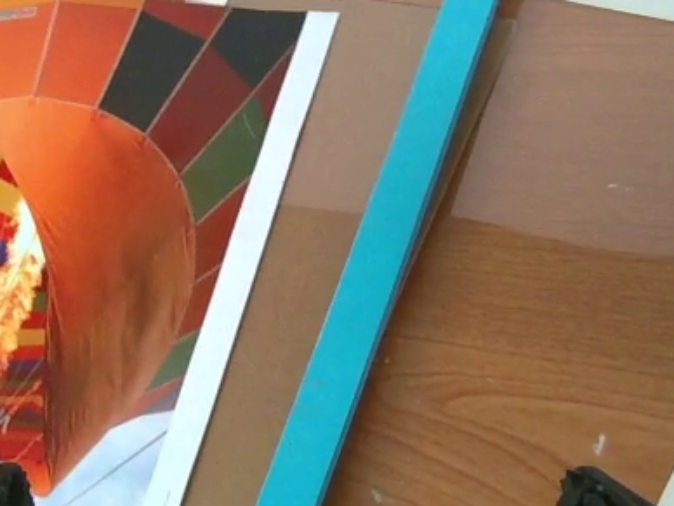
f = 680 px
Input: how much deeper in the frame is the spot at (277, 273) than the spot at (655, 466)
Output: By about 2.6 inches.
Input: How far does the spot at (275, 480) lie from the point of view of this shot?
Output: Around 8.8 inches.
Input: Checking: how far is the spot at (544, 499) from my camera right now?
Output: About 8.6 inches from the camera.
